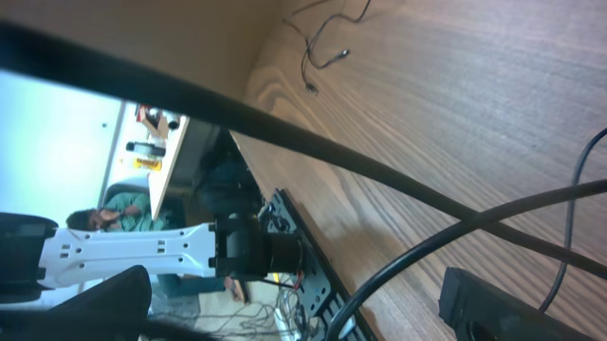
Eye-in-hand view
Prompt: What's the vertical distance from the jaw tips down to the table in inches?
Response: About 10.3 inches

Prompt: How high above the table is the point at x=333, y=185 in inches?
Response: About 0.0 inches

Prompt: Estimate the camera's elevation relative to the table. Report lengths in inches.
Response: About 12.6 inches

